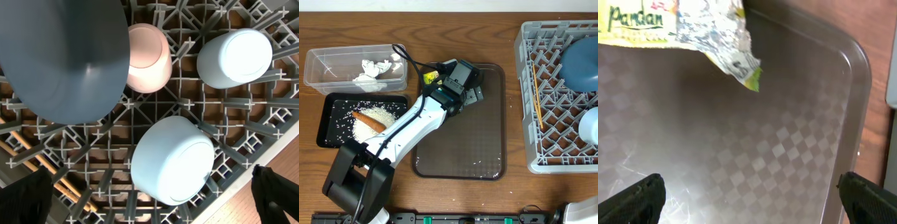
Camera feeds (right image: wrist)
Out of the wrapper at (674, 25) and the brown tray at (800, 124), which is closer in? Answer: The wrapper
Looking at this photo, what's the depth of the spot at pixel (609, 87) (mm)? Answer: 166 mm
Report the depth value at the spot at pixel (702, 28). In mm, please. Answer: 184 mm
